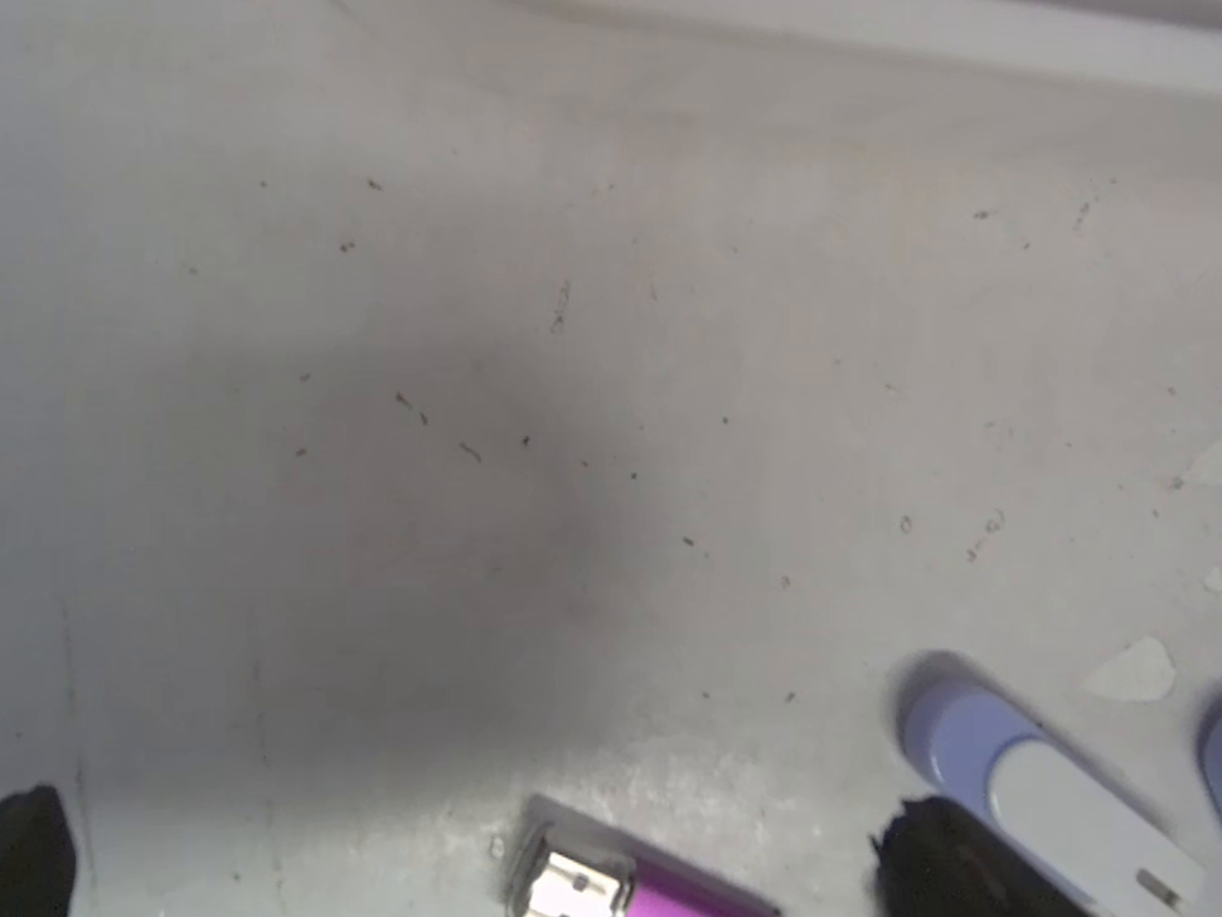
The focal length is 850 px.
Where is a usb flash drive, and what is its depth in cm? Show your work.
Location: (990, 761)
Edge pixels: (917, 701), (1183, 915)
Span in the image = √((1183 - 917)² + (915 - 701)²) = 341 px
Physical span ≈ 6.0 cm
Distance from the camera = focal length × physical span / span in the image = 850 × 6.0 / 341 = 15.0 cm
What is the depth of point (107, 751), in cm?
12.9
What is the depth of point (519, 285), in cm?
13.7
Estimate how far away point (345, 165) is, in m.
0.13
